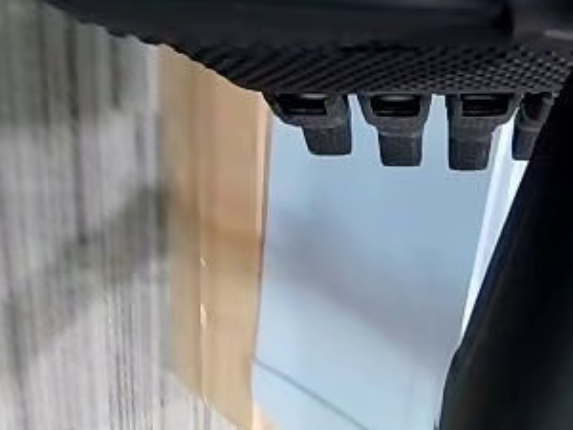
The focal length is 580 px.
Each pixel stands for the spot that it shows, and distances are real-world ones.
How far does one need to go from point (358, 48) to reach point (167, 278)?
730 mm

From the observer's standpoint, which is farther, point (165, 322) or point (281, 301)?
point (165, 322)

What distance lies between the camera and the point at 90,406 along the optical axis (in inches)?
31.30

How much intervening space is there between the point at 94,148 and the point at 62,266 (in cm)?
13.4

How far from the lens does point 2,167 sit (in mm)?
644

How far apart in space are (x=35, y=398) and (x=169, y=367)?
0.156m

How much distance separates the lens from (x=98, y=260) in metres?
0.729

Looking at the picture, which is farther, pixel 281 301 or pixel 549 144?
pixel 281 301

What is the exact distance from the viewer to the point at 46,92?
638 mm

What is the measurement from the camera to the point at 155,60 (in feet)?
2.229

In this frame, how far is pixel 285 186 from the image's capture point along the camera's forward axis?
0.629m

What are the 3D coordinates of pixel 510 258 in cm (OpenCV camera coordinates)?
(3.0, 0.6, 7.4)

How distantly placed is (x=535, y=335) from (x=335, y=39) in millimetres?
46

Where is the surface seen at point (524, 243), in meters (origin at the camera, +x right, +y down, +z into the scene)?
(0.031, 0.004, 0.071)

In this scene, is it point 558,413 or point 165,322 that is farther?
point 165,322

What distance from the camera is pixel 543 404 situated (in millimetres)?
73

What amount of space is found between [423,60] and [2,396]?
74.3 centimetres

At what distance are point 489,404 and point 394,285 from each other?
40.6cm

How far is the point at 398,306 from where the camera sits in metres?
0.479

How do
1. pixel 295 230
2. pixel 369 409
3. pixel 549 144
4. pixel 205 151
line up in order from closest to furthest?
pixel 549 144 → pixel 369 409 → pixel 295 230 → pixel 205 151

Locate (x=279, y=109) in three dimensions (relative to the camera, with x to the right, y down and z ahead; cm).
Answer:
(-0.1, -2.3, 13.0)

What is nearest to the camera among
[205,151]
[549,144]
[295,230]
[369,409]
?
[549,144]

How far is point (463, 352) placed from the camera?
0.086 metres
